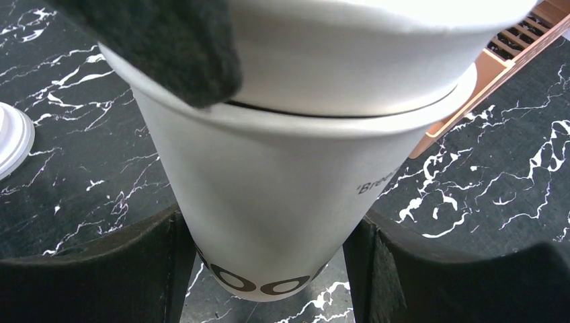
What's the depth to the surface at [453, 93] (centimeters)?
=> Around 5.8 centimeters.
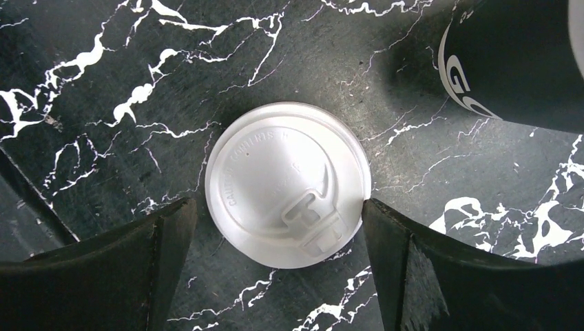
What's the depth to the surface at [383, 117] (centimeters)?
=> Around 16.4 centimeters.
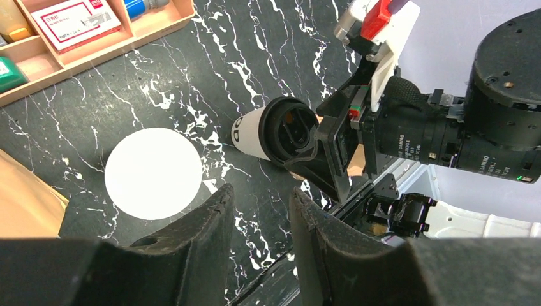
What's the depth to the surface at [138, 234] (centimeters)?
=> Around 35.9 centimeters.
